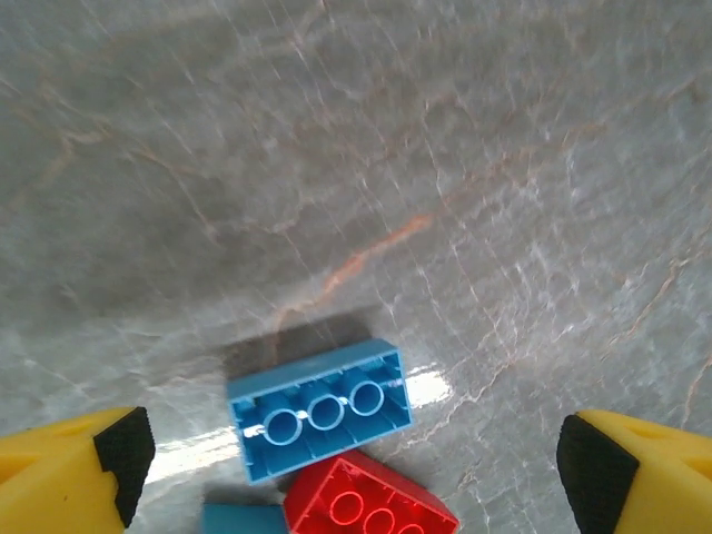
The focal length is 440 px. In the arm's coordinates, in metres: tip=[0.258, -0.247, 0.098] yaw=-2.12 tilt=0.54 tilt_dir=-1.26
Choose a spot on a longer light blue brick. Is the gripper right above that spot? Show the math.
Longer light blue brick: pixel (313, 408)
Spot straight below the gripper: (280, 347)
Gap right in the image ≈ 0.008 m
Gap up in the image ≈ -0.019 m
Image right, in the arm's axes = (cos(yaw), sin(yaw)) = (cos(-2.12), sin(-2.12)) = (-0.522, -0.853)
Image up, in the arm's axes = (-sin(yaw), cos(yaw)) = (0.853, -0.522)
Move = gap right × image right + gap up × image up = 0.008 × (-0.522, -0.853) + (-0.019) × (0.853, -0.522) = (-0.020, 0.003) m
Target = tip + move = (0.258, -0.247) + (-0.020, 0.003) = (0.238, -0.244) m
Distance to move = √((-0.020)² + 0.003²) = 0.02022 m
Lined up (within 0.02 m)? 0.02022 ≥ 0.02, so no
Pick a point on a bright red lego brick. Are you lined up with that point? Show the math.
Bright red lego brick: pixel (347, 494)
Spot straight below the gripper: (280, 347)
Gap right in the image ≈ 0.021 m
Gap up in the image ≈ -0.055 m
Image right, in the arm's axes = (cos(yaw), sin(yaw)) = (cos(-2.12), sin(-2.12)) = (-0.522, -0.853)
Image up, in the arm's axes = (-sin(yaw), cos(yaw)) = (0.853, -0.522)
Move = gap right × image right + gap up × image up = 0.021 × (-0.522, -0.853) + (-0.055) × (0.853, -0.522) = (-0.058, 0.011) m
Target = tip + move = (0.258, -0.247) + (-0.058, 0.011) = (0.200, -0.236) m
Distance to move = √((-0.058)² + 0.011²) = 0.059 m
Lined up (within 0.02 m)? 0.059 ≥ 0.02, so no
